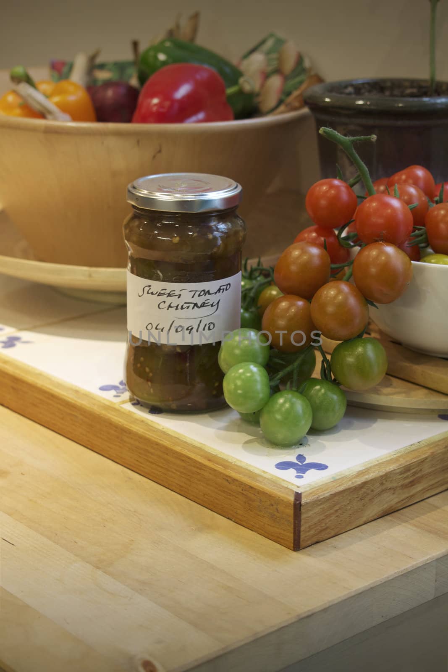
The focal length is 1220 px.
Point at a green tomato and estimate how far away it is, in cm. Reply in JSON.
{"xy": [286, 418], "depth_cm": 69.4}
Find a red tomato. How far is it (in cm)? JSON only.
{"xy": [381, 272], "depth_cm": 69.1}
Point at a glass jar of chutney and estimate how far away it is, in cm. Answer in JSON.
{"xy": [182, 287], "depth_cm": 72.0}
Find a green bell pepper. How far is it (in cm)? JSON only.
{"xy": [199, 58], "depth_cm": 100.1}
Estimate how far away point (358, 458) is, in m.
0.698
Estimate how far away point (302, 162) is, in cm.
107.0
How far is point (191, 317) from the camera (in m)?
0.725
